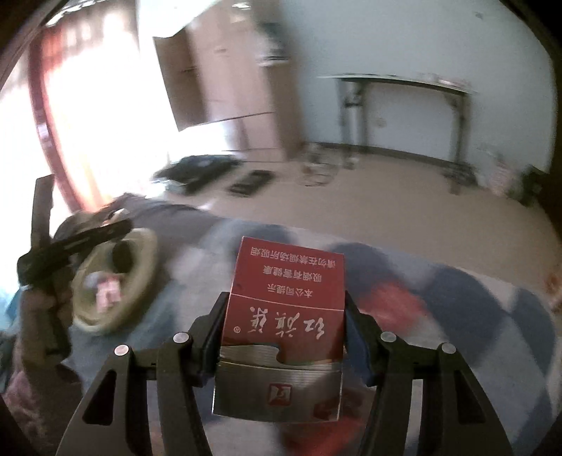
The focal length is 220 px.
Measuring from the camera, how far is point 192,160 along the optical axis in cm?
201.9

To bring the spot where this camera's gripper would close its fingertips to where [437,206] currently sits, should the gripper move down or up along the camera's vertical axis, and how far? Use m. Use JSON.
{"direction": "up", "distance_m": 0.276}

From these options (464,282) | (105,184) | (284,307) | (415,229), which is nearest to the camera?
(284,307)

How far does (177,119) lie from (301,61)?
54.57 inches

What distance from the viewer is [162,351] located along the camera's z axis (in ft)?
0.228

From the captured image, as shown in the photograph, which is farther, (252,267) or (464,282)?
(464,282)

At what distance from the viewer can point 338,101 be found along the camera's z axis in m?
1.689

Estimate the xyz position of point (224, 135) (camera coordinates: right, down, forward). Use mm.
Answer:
(-594, -1106, 2039)

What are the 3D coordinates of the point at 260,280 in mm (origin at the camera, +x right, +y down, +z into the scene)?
(-10, 19, 103)

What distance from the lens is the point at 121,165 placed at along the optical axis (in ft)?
5.240

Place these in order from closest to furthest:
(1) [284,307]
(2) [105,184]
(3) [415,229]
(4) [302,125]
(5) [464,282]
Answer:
(1) [284,307]
(5) [464,282]
(3) [415,229]
(2) [105,184]
(4) [302,125]

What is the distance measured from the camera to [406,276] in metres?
0.293

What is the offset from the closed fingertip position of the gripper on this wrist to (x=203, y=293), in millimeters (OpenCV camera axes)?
(-143, 59, 242)

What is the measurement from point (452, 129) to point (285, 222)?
5.468ft

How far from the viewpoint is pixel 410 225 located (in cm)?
113.0

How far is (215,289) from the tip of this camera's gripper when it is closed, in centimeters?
27.7

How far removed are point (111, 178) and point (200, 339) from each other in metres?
2.231

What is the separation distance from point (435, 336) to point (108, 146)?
7.817 feet

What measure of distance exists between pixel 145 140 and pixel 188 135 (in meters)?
0.550

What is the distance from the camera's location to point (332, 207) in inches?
53.20

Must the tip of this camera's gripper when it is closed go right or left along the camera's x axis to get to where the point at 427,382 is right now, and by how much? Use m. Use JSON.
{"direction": "right", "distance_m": 0.059}

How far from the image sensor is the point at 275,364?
88mm

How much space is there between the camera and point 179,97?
1.773 m

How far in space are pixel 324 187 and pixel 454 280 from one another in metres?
1.379

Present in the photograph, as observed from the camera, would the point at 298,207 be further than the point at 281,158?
No

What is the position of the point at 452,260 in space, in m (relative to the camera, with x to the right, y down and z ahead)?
(0.893, 0.101, 0.892)

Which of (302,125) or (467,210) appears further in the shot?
(302,125)
